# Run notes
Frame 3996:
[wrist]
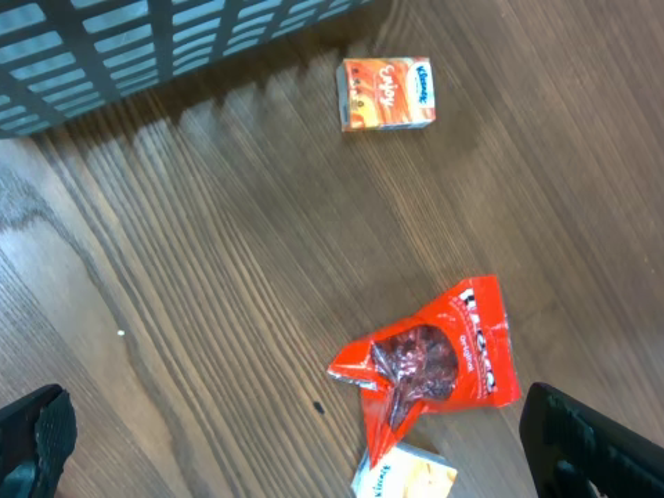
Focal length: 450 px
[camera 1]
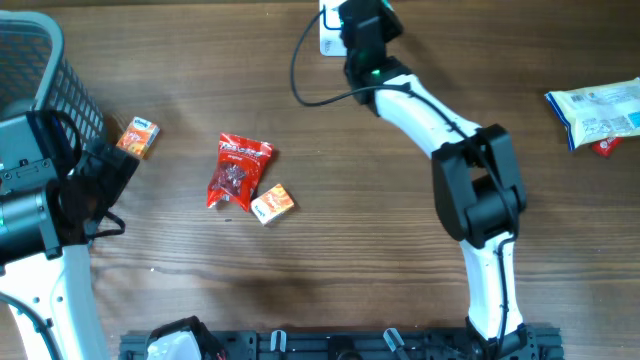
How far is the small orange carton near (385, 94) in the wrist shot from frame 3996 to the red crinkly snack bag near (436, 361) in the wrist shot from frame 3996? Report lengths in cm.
21.1 centimetres
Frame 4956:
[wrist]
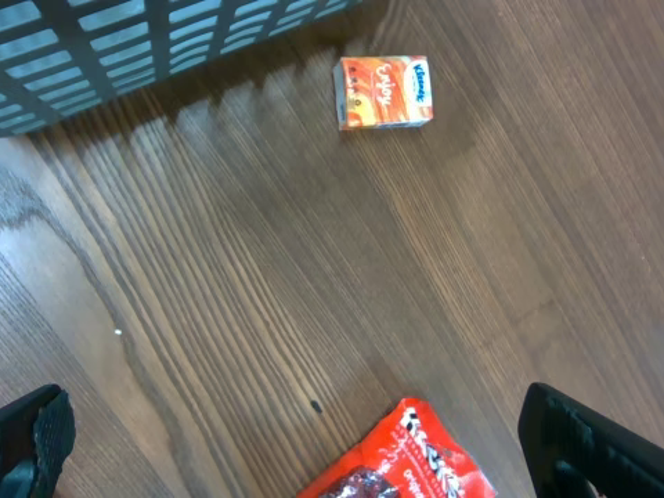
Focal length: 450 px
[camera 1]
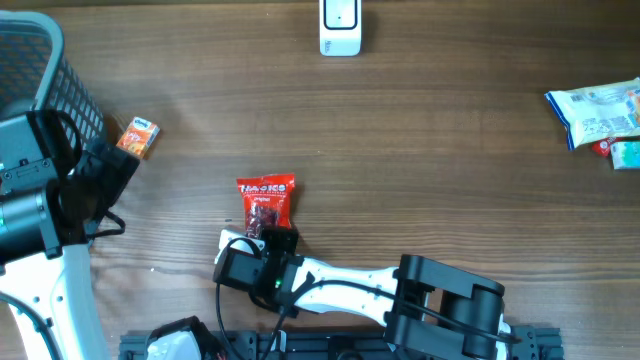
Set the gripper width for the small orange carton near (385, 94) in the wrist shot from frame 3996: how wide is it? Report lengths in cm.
5.4 centimetres
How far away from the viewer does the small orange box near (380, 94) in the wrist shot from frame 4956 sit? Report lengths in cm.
34.6 centimetres
